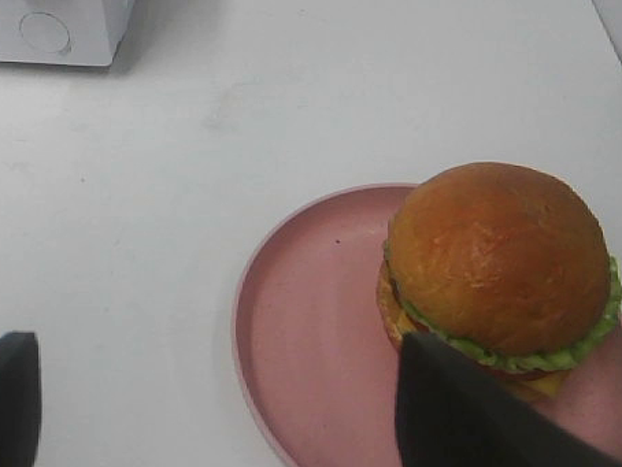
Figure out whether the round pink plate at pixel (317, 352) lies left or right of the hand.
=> Easy: right.
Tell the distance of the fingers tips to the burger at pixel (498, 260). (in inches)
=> About 8 inches.
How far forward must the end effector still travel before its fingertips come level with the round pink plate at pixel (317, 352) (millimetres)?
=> Approximately 219 millimetres.
